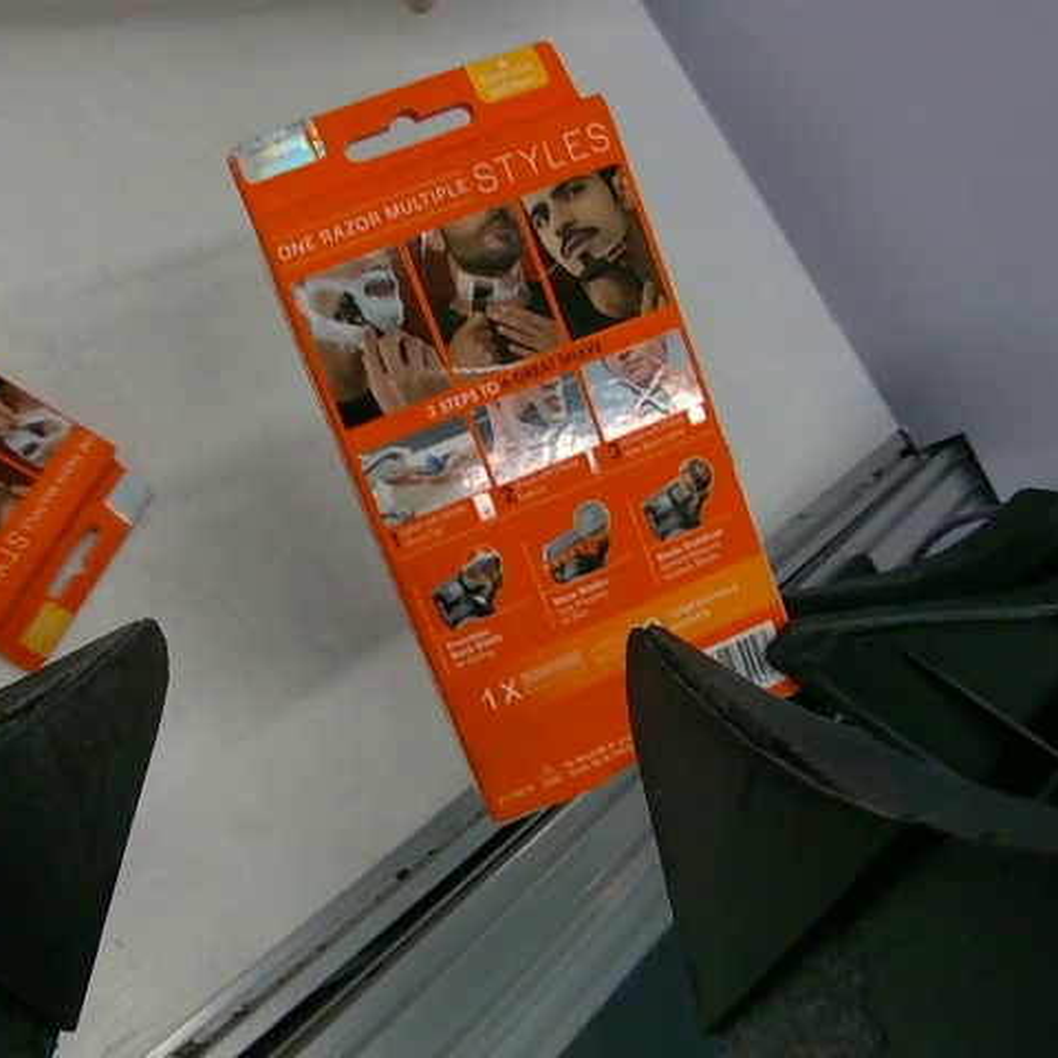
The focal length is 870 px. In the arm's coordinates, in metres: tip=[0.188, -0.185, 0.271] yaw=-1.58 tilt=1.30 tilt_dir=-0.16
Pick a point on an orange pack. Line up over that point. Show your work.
Orange pack: pixel (472, 285)
Where the gripper would land: (124, 778)
Gap right in the image ~ 0.032 m
Gap up in the image ~ 0.105 m
Image right, in the arm's axes = (cos(yaw), sin(yaw)) = (cos(-1.58), sin(-1.58)) = (-0.009, -1.000)
Image up, in the arm's axes = (-sin(yaw), cos(yaw)) = (1.000, -0.009)
Move = gap right * image right + gap up * image up = 0.032 * (-0.009, -1.000) + 0.105 * (1.000, -0.009) = (0.105, -0.033) m
New position = tip + move = (0.188, -0.185) + (0.105, -0.033) = (0.293, -0.218) m
Length of the move = sqrt(0.105**2 + (-0.033)**2) = 0.110 m
Lined up to begin with (within 0.02 m)? 0.110 >= 0.02, so no
